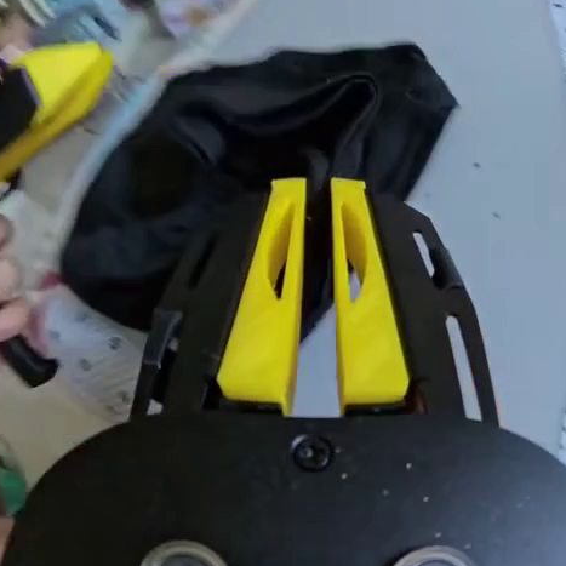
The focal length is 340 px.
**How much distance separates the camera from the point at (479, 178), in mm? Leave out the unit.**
273

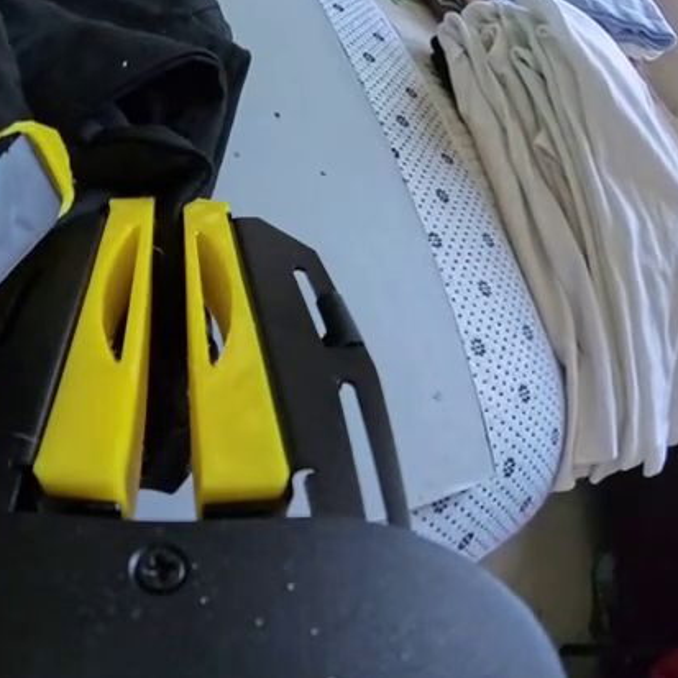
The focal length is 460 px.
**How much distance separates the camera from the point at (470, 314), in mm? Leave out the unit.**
377

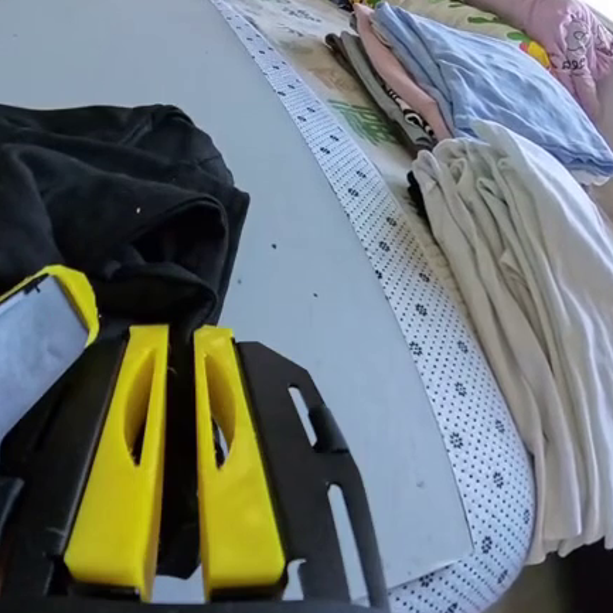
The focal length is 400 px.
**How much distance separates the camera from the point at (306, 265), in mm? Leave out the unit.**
372

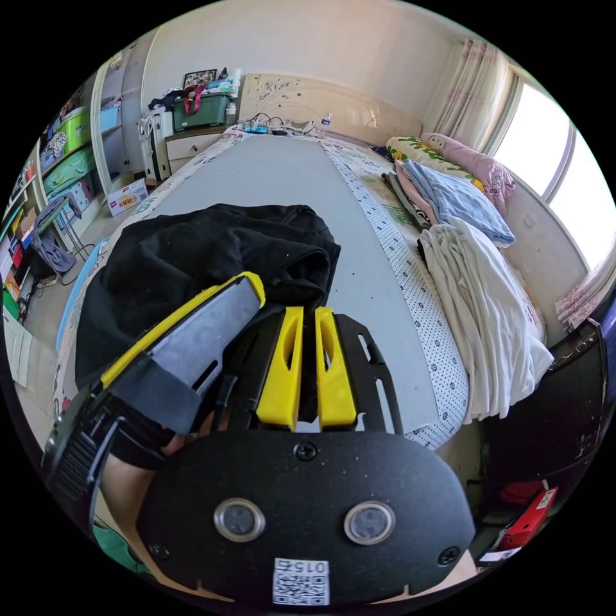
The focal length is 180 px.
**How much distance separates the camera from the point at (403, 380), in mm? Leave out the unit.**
249

